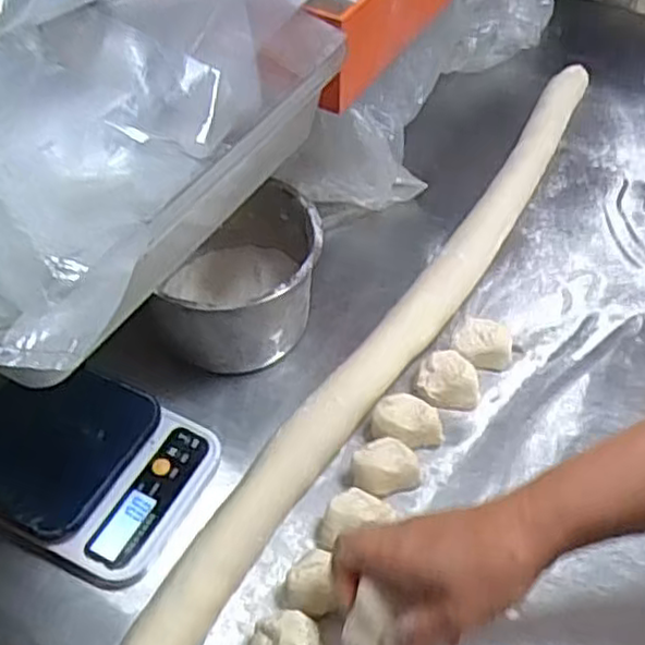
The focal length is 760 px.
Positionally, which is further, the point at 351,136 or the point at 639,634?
the point at 351,136

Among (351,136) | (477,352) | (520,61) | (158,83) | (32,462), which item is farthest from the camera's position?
(520,61)

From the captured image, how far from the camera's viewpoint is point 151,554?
56.2 centimetres

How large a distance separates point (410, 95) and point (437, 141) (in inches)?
7.30

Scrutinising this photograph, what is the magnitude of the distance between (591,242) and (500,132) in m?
0.302

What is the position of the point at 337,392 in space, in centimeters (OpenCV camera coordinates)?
(1.3, 5.8, 62.4)

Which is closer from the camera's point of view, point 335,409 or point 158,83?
point 158,83

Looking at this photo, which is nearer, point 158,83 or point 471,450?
point 158,83

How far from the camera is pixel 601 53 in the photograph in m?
0.995

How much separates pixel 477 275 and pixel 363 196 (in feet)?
0.474

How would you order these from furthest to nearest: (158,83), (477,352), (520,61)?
(520,61) > (477,352) > (158,83)

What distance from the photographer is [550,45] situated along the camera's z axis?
101.2cm

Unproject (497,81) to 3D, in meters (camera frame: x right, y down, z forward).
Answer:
(0.234, -0.323, 0.989)

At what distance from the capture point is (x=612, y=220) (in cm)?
80.9

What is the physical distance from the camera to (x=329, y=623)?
0.532m

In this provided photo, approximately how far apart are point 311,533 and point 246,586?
60mm

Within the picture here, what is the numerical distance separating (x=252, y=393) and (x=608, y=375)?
12.51 inches

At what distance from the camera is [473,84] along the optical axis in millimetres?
978

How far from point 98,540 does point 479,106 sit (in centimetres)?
72.5

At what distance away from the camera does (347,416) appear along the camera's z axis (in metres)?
0.623

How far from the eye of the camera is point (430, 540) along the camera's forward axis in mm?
436

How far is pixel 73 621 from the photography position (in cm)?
54.0

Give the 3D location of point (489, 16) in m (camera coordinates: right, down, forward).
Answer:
(0.217, -0.396, 0.954)
